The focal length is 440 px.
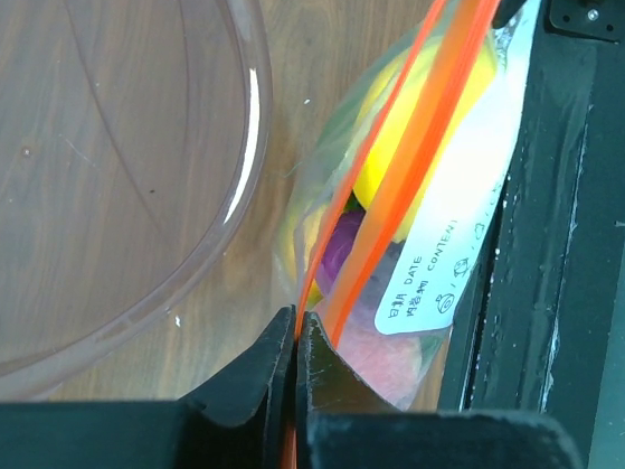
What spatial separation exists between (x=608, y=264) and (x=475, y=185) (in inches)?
11.60

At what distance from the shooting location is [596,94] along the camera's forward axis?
38.0cm

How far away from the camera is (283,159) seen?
0.370 m

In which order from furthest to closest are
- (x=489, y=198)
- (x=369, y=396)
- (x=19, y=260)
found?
1. (x=19, y=260)
2. (x=489, y=198)
3. (x=369, y=396)

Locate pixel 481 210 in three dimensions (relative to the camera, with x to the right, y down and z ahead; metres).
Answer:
(0.064, -0.009, 0.165)

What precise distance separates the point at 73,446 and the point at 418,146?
0.374 ft

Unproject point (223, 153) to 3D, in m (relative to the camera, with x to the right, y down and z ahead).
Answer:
(-0.075, -0.067, 0.368)

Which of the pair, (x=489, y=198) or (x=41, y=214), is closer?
(x=489, y=198)

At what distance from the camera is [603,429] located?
1.178 feet

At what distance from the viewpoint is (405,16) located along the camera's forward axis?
15.06 inches

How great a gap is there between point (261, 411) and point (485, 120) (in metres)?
0.120

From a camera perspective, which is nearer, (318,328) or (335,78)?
(318,328)

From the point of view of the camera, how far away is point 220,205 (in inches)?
14.40

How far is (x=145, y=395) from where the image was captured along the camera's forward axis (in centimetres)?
35.3

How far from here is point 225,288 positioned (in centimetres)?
36.1

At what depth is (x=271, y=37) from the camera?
37.7 centimetres

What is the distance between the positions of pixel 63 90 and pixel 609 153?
1.548ft

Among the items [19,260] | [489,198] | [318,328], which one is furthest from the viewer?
[19,260]

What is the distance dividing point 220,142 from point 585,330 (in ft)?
1.149

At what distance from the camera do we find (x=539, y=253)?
37.0cm

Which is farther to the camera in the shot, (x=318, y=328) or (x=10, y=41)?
(x=10, y=41)

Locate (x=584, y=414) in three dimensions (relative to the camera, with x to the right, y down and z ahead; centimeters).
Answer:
(23.3, 15.4, 35.9)

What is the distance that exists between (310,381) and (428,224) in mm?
88
